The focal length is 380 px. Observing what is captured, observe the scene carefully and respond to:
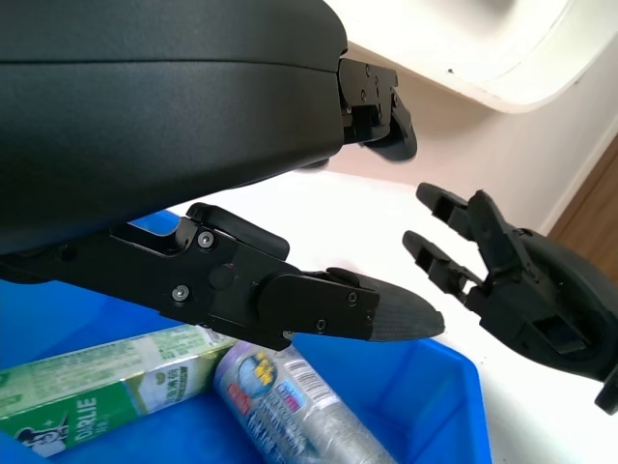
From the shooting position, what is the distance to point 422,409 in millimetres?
266

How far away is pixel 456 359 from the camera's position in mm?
252

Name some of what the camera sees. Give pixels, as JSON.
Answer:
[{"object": "carton", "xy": [98, 388]}, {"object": "pouch", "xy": [291, 411]}]
